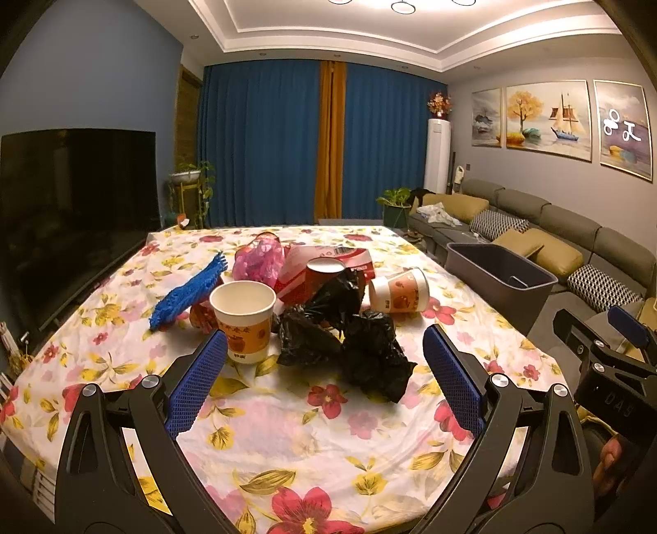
> Which object lies further away from the lens, point (510, 293) or point (237, 185)?
Point (237, 185), it's more distant.
> depth of point (344, 229)
Report lengths in centimeters. No need to be exact.
Roughly 78 centimeters from the viewpoint.
> What depth would a depth sensor at the camera report for point (392, 182)? Report lengths in centimeters. No need to be exact.
Somewhere near 337 centimeters.
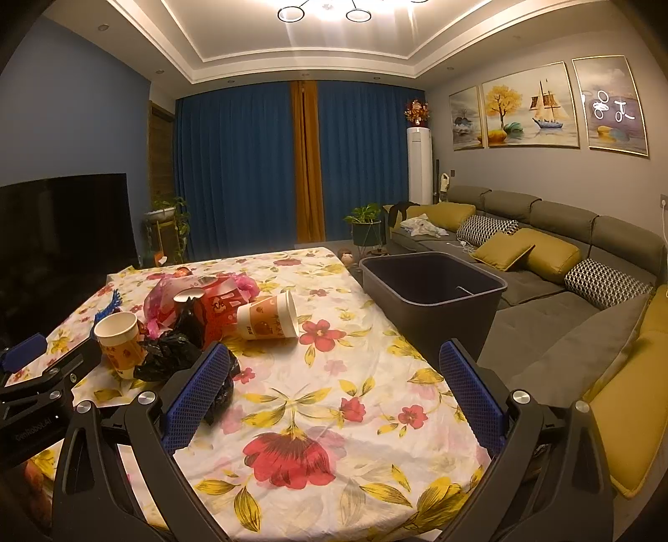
> Which object lies further away from the lens, point (258, 83) or point (516, 210)?
Point (258, 83), it's more distant.
> depth of point (322, 185)
Report lengths in centimeters. No need to be exact.
Roughly 327 centimeters from the viewpoint.
> What depth would a depth sensor at the camera report for point (329, 105)? Report lengths in centimeters. No need to be exact.
Somewhere near 294 centimeters.
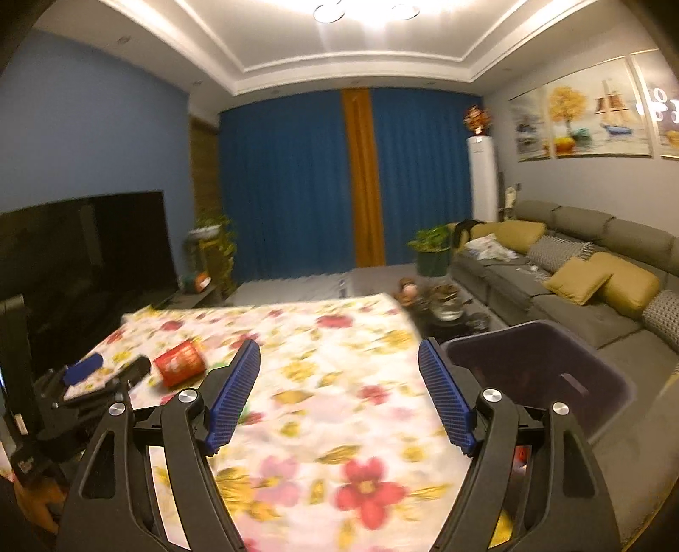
> Which object lies further away from the lens, point (275, 419) or point (485, 112)?
Point (485, 112), it's more distant.
> depth of point (380, 156)
Report lengths in centimeters. No need to be exact.
Roughly 294 centimeters from the viewpoint.
> What depth would a depth sensor at the camera report for point (158, 210)? Report lengths in centimeters. No need to be exact.
Somewhere near 154 centimeters.
